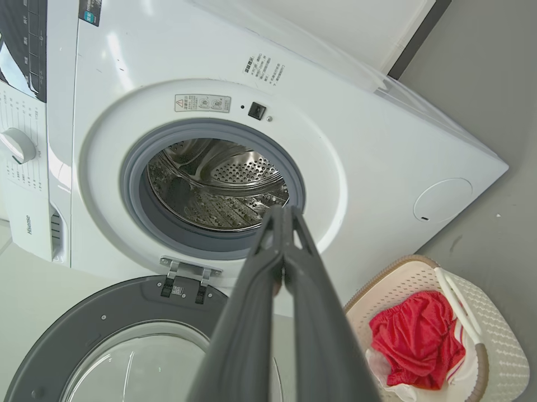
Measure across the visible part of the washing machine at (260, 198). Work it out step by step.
True size ≈ 90.6 cm
Endpoints: (5, 200), (475, 197)
Size in the image = √((475 - 5)² + (200 - 197)²) = 470 px
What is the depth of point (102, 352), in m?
0.511
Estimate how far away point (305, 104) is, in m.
0.402
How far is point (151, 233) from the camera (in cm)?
59.0
